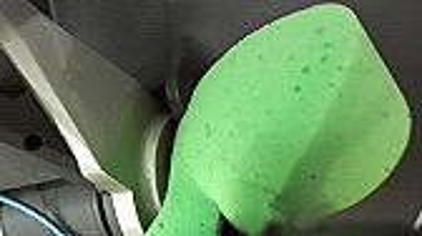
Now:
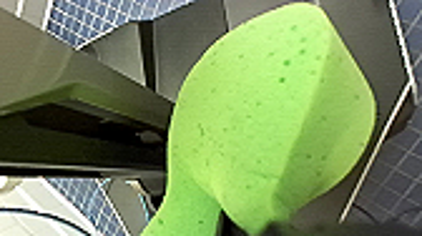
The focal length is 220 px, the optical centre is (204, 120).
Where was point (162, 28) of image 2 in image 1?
out of view
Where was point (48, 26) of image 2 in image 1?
out of view
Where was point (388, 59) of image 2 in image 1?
out of view
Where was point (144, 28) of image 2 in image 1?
out of view
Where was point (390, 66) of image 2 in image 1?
out of view
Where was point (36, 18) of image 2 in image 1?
out of view
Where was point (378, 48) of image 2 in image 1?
out of view
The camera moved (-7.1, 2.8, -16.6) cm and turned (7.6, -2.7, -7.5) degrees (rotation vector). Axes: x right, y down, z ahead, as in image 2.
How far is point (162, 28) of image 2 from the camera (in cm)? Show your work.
Match in image 1: out of view, so can't triangulate
Estimated depth ≈ 50.9 cm
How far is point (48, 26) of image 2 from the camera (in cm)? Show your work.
Match in image 1: out of view, so can't triangulate
Estimated depth ≈ 97.8 cm
